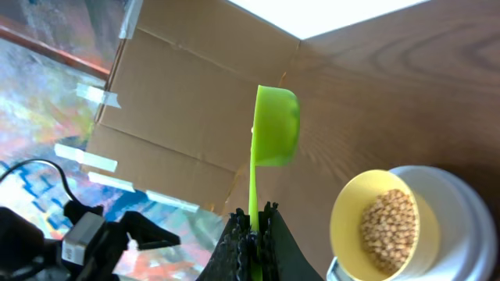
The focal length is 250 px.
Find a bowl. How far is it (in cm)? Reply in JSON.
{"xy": [376, 182], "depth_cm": 30.5}
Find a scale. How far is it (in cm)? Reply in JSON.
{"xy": [466, 258], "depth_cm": 22.3}
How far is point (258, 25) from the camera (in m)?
0.946
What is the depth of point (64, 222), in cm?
104.8
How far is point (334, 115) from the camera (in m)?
0.570
